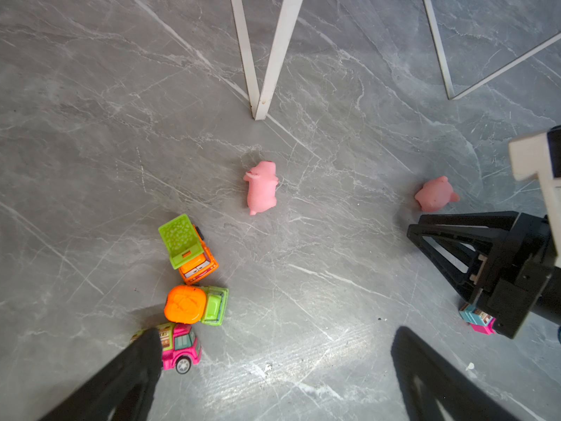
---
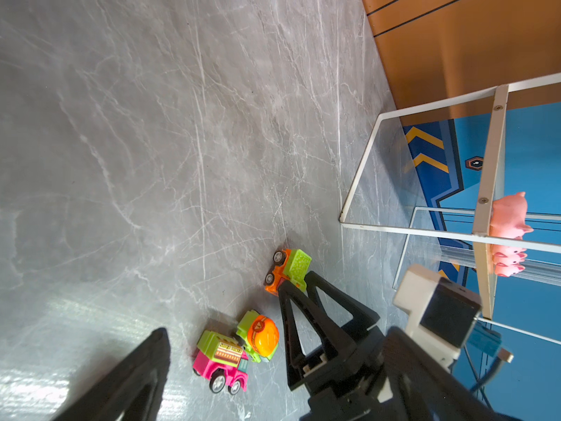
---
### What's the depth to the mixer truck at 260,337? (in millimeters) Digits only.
205

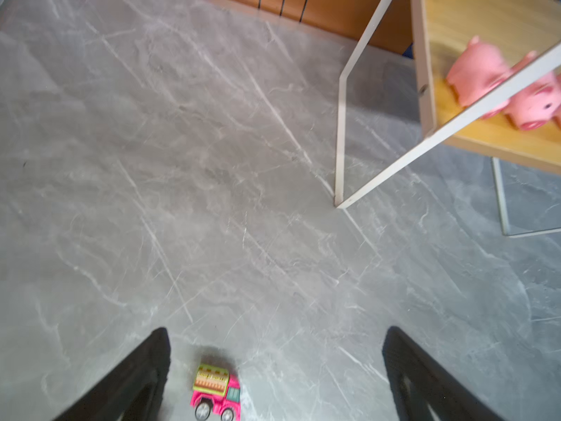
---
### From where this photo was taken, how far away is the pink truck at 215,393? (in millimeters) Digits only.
213

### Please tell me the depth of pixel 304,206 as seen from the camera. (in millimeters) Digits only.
304

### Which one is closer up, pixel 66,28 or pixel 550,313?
pixel 66,28

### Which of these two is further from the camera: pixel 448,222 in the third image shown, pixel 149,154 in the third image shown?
pixel 448,222 in the third image shown

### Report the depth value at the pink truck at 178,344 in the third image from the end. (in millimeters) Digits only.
186

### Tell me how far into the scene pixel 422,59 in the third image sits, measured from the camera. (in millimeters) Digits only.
183

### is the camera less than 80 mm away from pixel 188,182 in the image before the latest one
No.

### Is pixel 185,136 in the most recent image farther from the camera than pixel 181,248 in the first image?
Yes.

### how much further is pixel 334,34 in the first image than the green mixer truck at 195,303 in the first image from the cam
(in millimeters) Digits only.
110

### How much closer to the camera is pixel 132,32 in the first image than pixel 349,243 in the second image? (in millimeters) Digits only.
143

